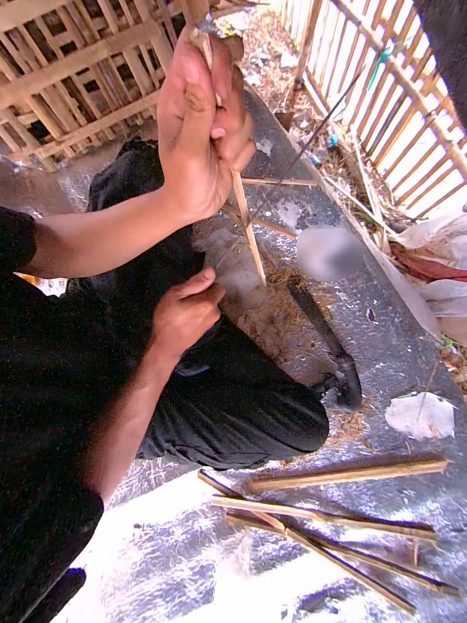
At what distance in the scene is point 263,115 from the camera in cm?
69.6

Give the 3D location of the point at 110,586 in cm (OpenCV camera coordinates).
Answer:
(-26.8, 59.9, 49.9)

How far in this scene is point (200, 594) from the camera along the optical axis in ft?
1.617

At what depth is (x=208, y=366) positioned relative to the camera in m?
0.484

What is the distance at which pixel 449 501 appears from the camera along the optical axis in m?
0.541

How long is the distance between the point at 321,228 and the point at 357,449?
0.564 meters

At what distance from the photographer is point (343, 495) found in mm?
544

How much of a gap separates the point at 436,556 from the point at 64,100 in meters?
1.494

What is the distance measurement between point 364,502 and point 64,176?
125.8 cm

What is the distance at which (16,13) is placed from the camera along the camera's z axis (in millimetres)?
534

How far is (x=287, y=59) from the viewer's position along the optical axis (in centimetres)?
170.7

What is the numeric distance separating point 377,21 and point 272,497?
193.3cm

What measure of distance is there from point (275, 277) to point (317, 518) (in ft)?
1.905

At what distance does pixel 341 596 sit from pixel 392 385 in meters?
0.475

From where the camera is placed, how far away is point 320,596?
19.78 inches

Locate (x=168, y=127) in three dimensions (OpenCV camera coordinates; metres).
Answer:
(-0.052, -0.148, 0.185)

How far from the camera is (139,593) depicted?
0.495 m

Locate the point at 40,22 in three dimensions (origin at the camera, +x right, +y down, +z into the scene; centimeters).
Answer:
(-47.2, -70.5, 56.1)

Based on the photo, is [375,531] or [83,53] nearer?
[375,531]

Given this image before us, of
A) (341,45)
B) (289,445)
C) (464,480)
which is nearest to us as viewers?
(289,445)

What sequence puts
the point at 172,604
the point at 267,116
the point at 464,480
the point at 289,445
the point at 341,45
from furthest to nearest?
the point at 341,45 → the point at 267,116 → the point at 464,480 → the point at 172,604 → the point at 289,445

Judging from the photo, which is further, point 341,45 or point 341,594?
point 341,45

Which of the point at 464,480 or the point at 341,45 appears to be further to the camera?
the point at 341,45
